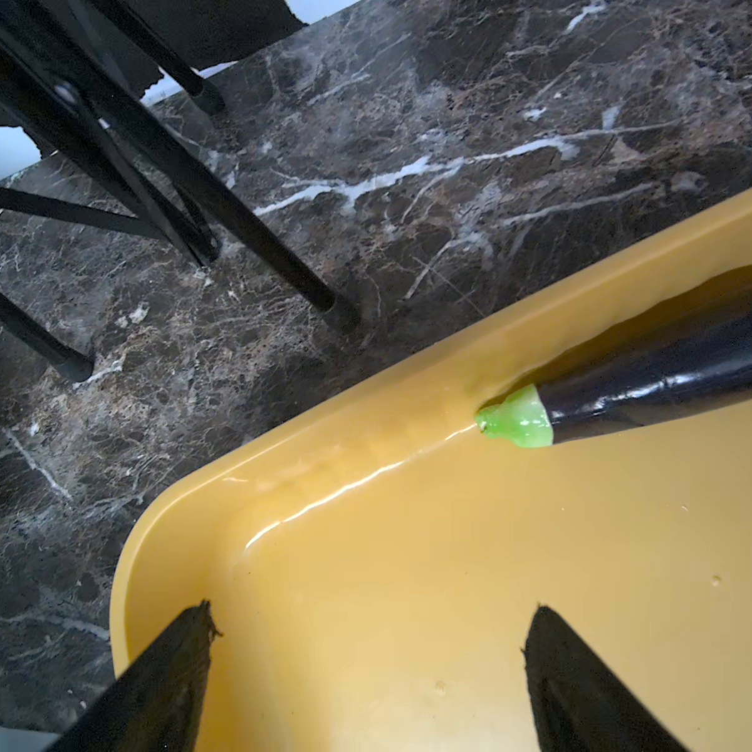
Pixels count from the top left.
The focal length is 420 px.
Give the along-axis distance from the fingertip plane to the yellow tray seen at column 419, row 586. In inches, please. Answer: 3.5 inches.
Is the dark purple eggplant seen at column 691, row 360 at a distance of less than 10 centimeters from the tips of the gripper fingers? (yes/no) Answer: No.
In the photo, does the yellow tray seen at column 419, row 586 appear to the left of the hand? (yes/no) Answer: No.
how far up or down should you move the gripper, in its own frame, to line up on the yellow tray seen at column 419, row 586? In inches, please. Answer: 3.8 inches down.
